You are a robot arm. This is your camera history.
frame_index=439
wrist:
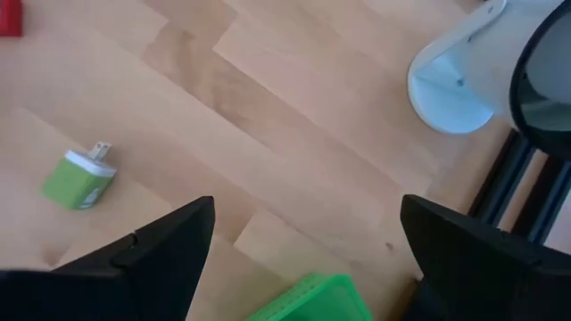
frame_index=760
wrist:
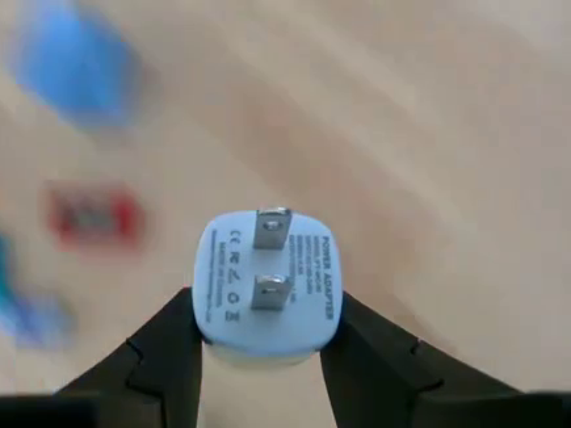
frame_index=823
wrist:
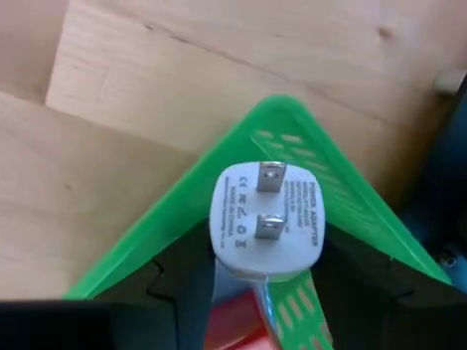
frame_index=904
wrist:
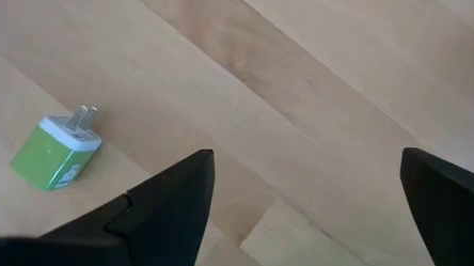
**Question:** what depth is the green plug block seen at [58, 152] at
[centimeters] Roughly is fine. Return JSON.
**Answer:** {"result_cm": 22}

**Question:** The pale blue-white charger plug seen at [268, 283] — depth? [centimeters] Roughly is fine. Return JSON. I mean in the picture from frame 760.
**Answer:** {"result_cm": 8}

